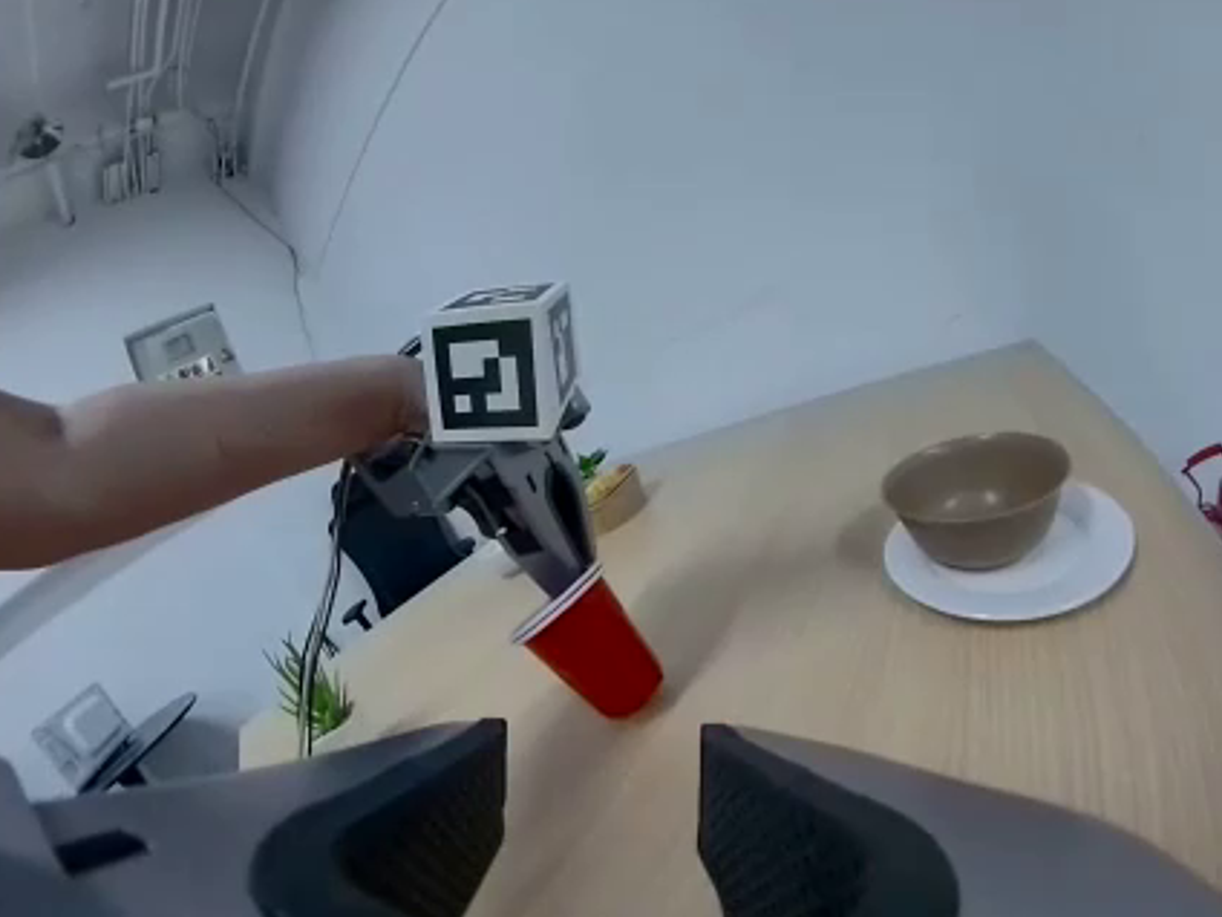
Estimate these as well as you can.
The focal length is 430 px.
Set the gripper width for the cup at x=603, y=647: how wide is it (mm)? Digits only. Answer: 54
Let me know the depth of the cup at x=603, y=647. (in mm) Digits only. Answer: 247
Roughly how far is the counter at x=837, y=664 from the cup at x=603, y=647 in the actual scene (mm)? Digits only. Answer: 133
